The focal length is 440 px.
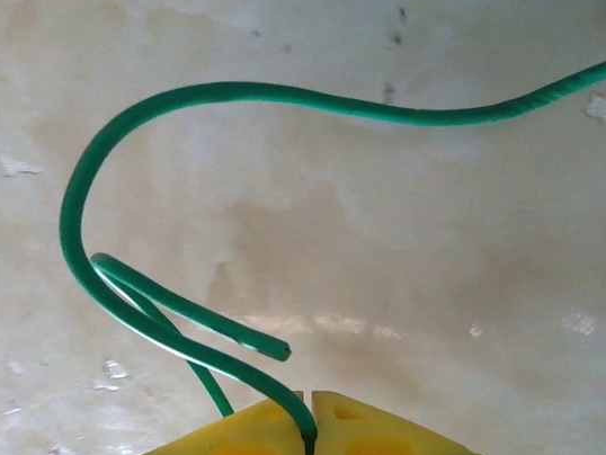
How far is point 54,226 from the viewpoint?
5.33 inches

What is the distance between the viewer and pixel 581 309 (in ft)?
0.315

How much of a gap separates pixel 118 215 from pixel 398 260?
7.9cm

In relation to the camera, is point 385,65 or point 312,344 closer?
point 385,65

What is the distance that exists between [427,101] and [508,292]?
0.046m

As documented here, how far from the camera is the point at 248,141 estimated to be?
0.357ft

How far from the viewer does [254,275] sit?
0.389 feet

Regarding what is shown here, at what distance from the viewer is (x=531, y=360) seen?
0.102 metres

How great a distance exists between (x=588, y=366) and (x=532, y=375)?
1.2cm

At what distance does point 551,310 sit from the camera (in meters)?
0.098

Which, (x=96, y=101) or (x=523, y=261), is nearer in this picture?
(x=523, y=261)

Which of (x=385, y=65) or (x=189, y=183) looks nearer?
(x=385, y=65)

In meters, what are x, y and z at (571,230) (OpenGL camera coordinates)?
(0.056, -0.001, -0.093)

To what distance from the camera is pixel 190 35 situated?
106 millimetres

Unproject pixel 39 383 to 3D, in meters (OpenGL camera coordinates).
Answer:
(-0.097, -0.057, -0.159)

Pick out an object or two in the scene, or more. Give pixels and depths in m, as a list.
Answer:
- mottled beige table (447,278): 0.103 m

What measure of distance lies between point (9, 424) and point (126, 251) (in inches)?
4.15

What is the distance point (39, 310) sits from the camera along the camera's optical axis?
0.485ft
